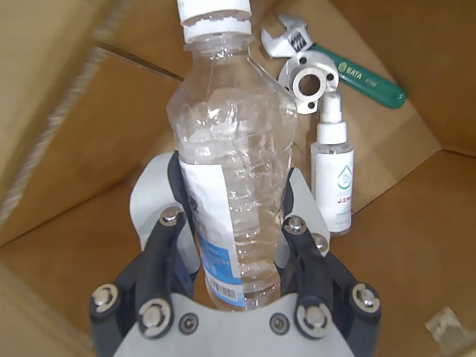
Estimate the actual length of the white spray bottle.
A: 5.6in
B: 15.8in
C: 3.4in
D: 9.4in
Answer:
A
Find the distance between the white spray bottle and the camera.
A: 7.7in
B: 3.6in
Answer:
A
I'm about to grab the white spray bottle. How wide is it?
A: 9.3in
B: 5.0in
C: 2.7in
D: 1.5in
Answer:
D
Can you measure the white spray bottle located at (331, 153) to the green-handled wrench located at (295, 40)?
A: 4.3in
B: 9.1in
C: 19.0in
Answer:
A
